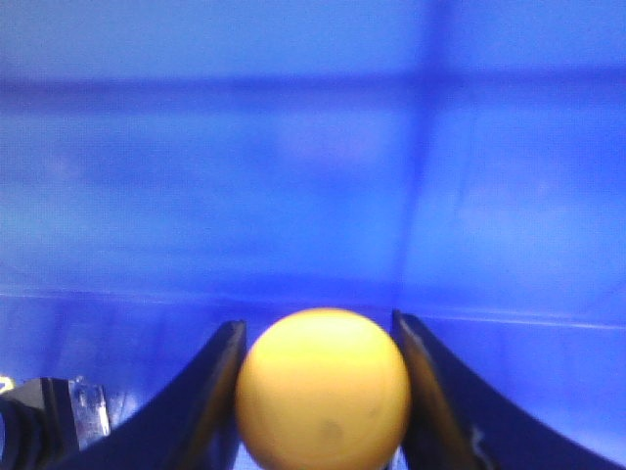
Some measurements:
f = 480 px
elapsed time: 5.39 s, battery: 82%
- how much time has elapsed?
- 5.39 s have elapsed.
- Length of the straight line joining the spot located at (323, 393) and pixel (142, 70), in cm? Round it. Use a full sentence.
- The straight-line distance between the spot located at (323, 393) and pixel (142, 70) is 6 cm.
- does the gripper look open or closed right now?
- its fingers are apart, on either side of a round yellow-orange object.
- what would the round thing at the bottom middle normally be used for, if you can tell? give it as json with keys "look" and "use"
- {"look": "smooth, round, yellow-orange", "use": "unclear, could be a ball for playing with"}
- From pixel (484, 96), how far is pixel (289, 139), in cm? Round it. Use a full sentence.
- Measured point to point, pixel (484, 96) and pixel (289, 139) are 3 cm apart.
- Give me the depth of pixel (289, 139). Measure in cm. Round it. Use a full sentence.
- Pixel (289, 139) is at a depth of 8 cm.
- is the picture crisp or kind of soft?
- it's fairly soft and grainy, with a blurry look overall.
